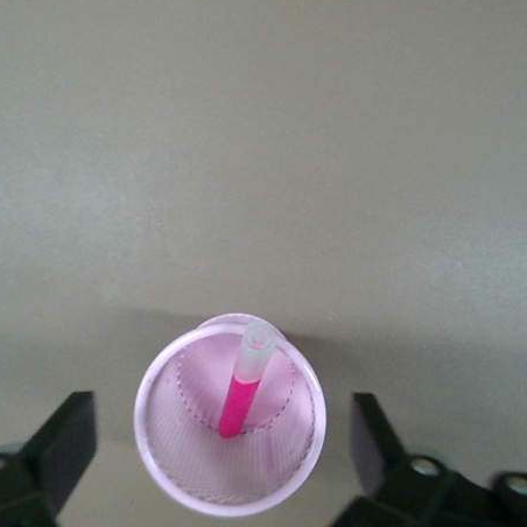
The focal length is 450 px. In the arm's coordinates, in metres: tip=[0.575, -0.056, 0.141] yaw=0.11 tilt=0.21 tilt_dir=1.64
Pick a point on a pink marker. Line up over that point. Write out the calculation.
Pink marker: at (239, 403)
Where the gripper would land: (231, 390)
Error right in the picture ≈ 0.004 m
Error up in the picture ≈ -0.009 m
Picture right, in the arm's axes = (cos(yaw), sin(yaw)) = (cos(0.11), sin(0.11)) = (0.994, 0.110)
Picture up, in the arm's axes = (-sin(yaw), cos(yaw)) = (-0.110, 0.994)
Move = error right × picture right + error up × picture up = 0.004 × (0.994, 0.110) + (-0.009) × (-0.110, 0.994) = (0.005, -0.009) m
Goal = tip + move = (0.575, -0.056) + (0.005, -0.009) = (0.580, -0.065) m
Length of the move = √(0.005² + (-0.009)²) = 0.010 m
Lined up to begin with (within 0.02 m)? 0.010 < 0.02, so yes
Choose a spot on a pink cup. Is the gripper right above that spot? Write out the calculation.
Pink cup: at (167, 457)
Where the gripper would land: (231, 390)
Error right in the picture ≈ -0.033 m
Error up in the picture ≈ -0.033 m
Picture right, in the arm's axes = (cos(yaw), sin(yaw)) = (cos(0.11), sin(0.11)) = (0.994, 0.110)
Picture up, in the arm's axes = (-sin(yaw), cos(yaw)) = (-0.110, 0.994)
Move = error right × picture right + error up × picture up = -0.033 × (0.994, 0.110) + (-0.033) × (-0.110, 0.994) = (-0.029, -0.036) m
Goal = tip + move = (0.575, -0.056) + (-0.029, -0.036) = (0.546, -0.092) m
Length of the move = √((-0.029)² + (-0.036)²) = 0.046 m
Lined up (within 0.02 m)? 0.046 ≥ 0.02, so no
